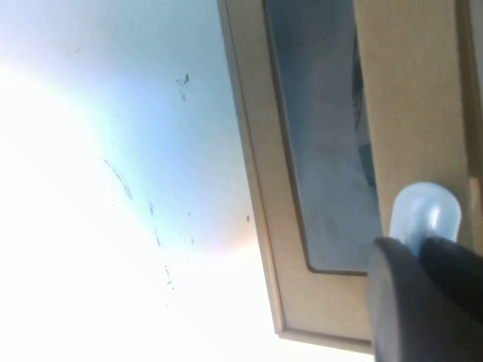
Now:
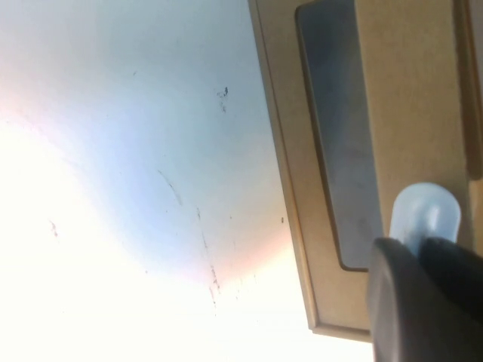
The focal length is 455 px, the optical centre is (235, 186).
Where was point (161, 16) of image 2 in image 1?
out of view
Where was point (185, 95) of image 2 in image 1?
[137, 79]
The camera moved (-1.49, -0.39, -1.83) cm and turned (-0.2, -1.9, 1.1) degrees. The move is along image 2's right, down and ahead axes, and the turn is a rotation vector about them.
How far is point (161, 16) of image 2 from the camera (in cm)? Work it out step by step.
In image 1: out of view, so can't triangulate
Depth by eye ≈ 23.5 cm
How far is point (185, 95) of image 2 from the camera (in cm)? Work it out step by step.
In image 1: (137, 79)
Lens distortion: small
Corrected for the turn = (137, 79) rotated by (0.2, 1.9, -1.1) degrees = (151, 80)
Shift in x = 151 - 185 = -34 px
Pixels from centre = 151 - 235 = -84 px
Depth = (focal length * move right - pixels from centre * move ahead) / shift = (455 * (-1.49) - (-84) * (-1.83)) / (-34) = (-677.95 - 153.72) / (-34) = -831.67 / (-34) = 24.5 cm
